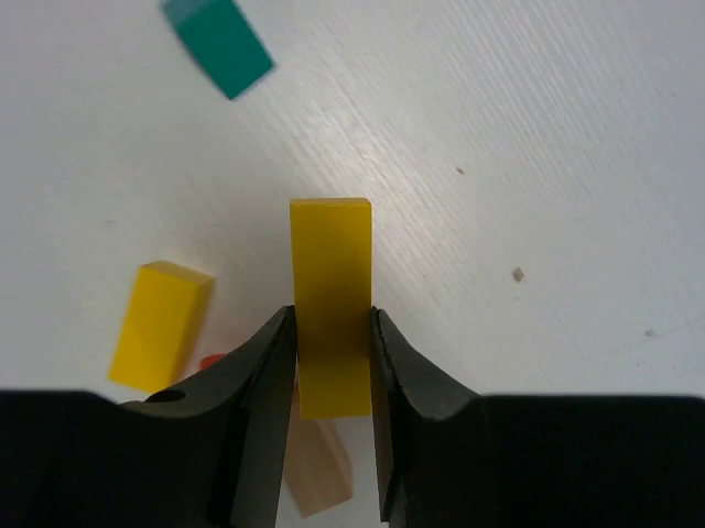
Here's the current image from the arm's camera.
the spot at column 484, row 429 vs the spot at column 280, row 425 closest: The spot at column 484, row 429.
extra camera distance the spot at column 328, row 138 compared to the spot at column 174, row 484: 140 millimetres.
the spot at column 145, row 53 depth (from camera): 183 millimetres.
